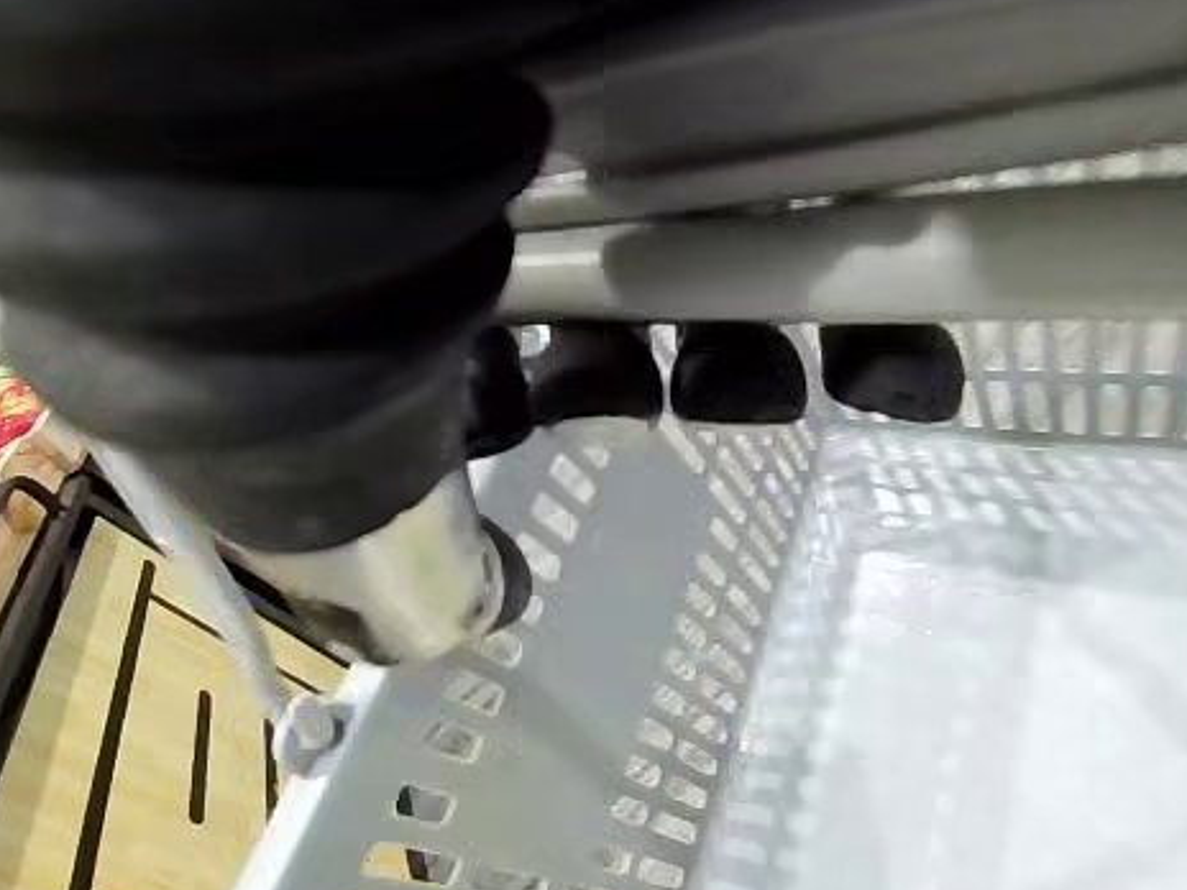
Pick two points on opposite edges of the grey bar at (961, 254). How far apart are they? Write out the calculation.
Actual size ≈ 1.1 cm
Endpoints: (961, 198), (963, 318)
Apparent size = √((963 − 961)² + (318 − 198)²) = 120 px
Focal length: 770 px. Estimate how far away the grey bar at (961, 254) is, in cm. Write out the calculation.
Distance = focal length × actual size ÷ apparent size = 770 × 1.1 ÷ 120 = 7.1 cm
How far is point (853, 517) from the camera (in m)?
0.342
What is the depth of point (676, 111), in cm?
7.3
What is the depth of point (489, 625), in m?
0.110
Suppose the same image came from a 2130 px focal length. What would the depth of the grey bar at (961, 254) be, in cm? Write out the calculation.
Distance = focal length × actual size ÷ apparent size = 2130 × 1.1 ÷ 120 = 19.5 cm
